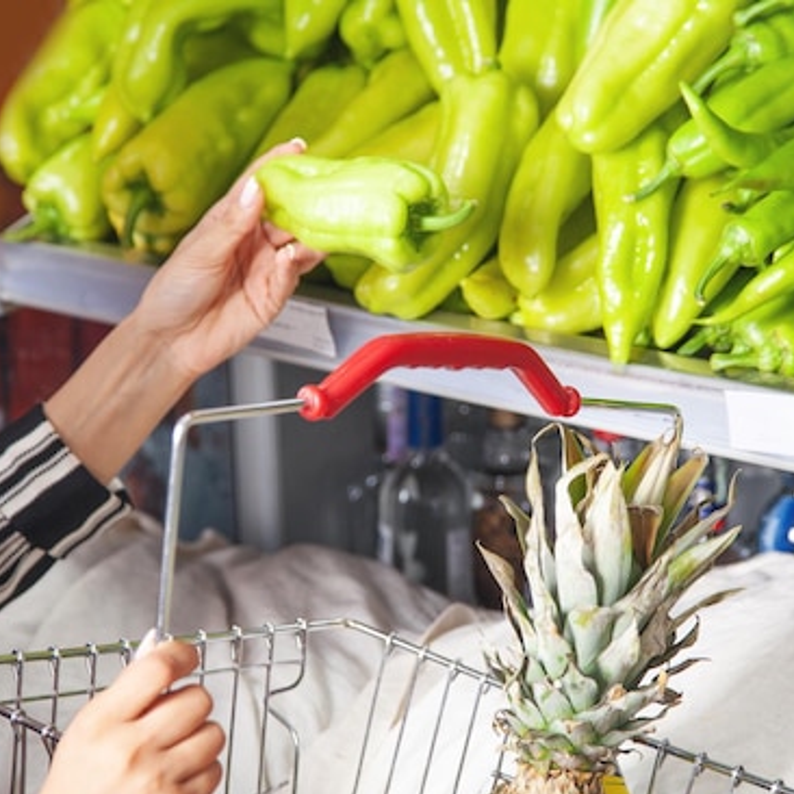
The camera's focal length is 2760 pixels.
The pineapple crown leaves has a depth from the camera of 1.6 m.
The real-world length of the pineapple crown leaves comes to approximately 0.2 m.
